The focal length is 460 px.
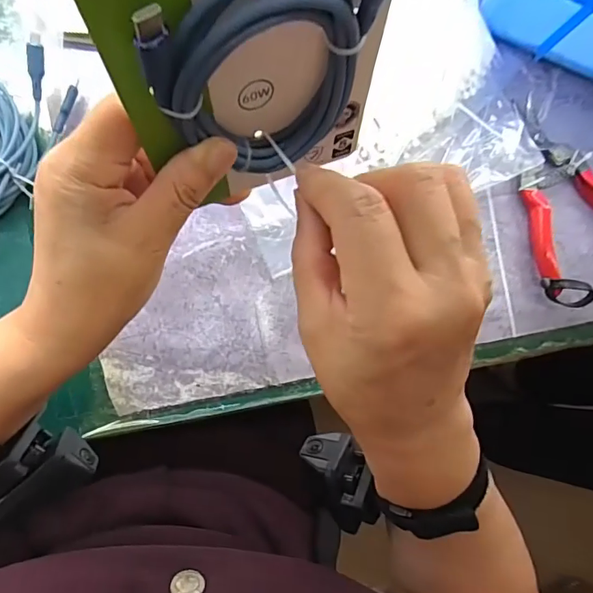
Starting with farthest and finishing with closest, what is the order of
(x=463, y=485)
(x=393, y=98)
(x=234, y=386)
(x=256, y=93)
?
(x=393, y=98) → (x=234, y=386) → (x=463, y=485) → (x=256, y=93)

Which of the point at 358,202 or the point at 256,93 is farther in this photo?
the point at 256,93

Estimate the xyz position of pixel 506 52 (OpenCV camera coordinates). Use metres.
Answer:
(0.165, -0.192, 0.442)

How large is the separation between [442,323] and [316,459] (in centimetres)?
14.4

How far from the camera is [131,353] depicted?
33.5cm

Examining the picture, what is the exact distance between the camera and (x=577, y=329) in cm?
42.7

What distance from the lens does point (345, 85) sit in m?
0.20

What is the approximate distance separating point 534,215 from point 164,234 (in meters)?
0.33

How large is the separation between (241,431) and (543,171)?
1.160 ft

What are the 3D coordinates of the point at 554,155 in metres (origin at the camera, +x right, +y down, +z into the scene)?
(0.207, -0.109, 0.437)

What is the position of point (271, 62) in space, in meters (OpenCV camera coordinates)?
(-0.011, -0.084, 0.189)

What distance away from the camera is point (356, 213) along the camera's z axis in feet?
0.56

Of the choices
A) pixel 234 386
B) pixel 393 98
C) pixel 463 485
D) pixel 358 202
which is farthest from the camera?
pixel 393 98

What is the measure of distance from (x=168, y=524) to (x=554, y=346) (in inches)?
14.02

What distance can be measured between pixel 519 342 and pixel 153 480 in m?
0.33

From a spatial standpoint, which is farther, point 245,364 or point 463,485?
point 245,364

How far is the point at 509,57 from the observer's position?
44.5cm

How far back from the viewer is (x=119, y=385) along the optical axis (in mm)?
329

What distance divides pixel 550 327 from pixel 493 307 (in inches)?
2.05

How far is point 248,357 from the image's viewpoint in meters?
0.35

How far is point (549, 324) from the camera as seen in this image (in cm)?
42.0

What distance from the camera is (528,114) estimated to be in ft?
1.44
